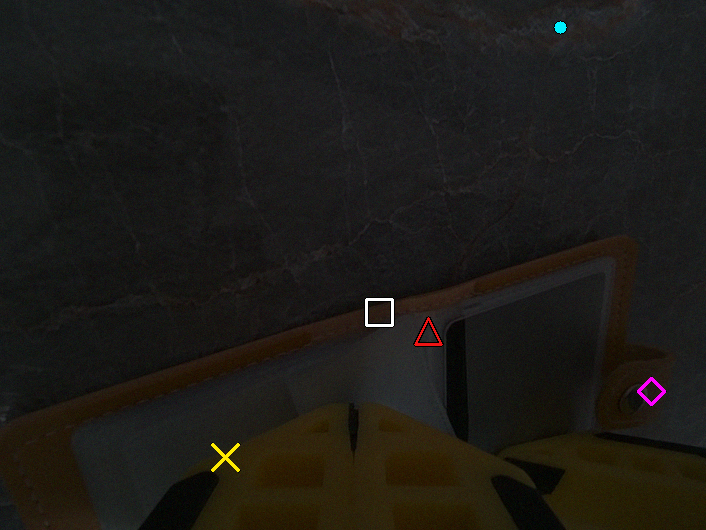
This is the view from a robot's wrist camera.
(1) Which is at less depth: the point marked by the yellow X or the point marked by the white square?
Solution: The point marked by the yellow X, I think.
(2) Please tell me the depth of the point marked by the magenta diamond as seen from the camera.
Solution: It's 137 mm away.
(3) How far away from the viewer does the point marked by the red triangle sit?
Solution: Its depth is about 103 mm.
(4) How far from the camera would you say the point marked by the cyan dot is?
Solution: Its depth is about 104 mm.
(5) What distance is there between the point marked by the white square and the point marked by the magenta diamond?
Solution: They're about 101 mm apart.
